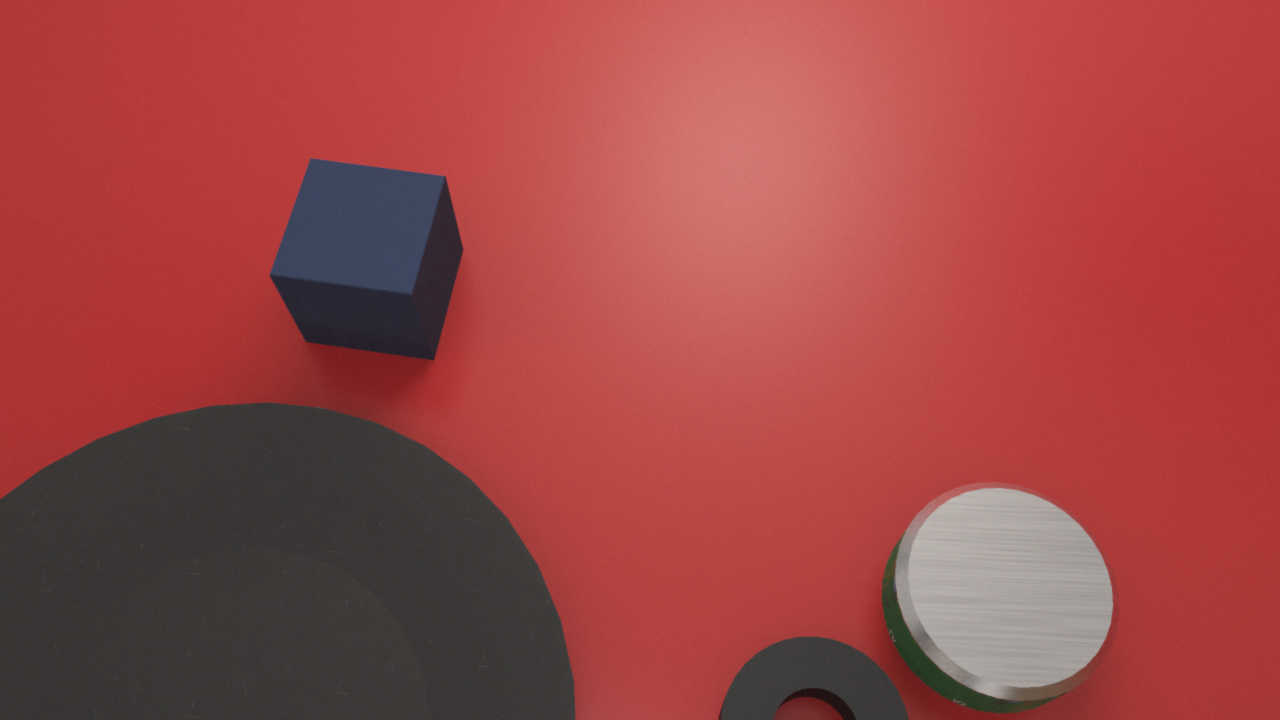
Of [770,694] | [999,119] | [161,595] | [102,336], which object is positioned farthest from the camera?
[999,119]

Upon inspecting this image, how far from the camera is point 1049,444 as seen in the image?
0.49 metres

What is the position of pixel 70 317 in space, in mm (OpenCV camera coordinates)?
(-260, -19, 517)

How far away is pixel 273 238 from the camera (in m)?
0.54

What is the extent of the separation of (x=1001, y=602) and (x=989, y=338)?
0.14 metres

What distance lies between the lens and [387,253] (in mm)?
464

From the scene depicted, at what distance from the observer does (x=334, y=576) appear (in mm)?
460

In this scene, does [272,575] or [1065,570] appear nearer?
[1065,570]

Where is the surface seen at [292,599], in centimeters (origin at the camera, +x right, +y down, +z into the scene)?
(-14.0, 9.6, 45.6)

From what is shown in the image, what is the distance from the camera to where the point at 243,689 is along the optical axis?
1.442 ft

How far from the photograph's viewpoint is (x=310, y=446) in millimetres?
469

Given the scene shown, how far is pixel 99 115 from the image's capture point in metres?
0.57

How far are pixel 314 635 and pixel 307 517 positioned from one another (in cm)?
4.8

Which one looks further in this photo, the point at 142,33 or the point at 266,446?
the point at 142,33

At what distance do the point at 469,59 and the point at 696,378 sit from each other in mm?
216

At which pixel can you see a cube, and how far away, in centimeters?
[370,258], 46.3 centimeters

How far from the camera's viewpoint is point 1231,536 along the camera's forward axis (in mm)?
475

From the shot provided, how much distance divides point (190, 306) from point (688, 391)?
0.23 m
